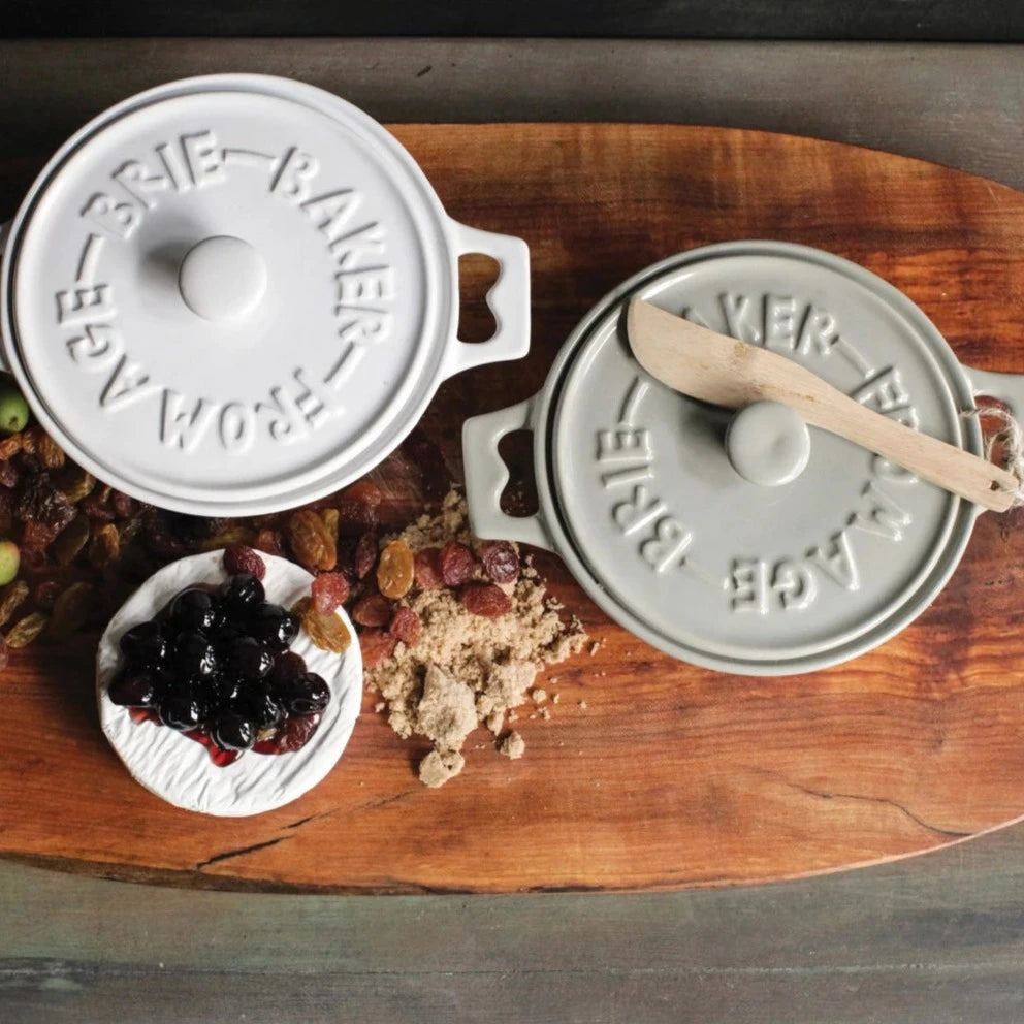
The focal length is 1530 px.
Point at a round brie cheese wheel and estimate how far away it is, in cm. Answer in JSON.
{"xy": [189, 756], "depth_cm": 55.0}
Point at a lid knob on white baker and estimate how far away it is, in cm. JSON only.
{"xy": [222, 279], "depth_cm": 47.4}
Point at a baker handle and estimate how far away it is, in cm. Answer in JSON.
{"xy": [497, 478], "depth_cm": 53.4}
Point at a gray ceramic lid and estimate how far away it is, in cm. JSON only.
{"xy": [733, 524], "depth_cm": 51.8}
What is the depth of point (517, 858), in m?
0.578
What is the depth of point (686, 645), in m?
0.523
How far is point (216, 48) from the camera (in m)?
0.655
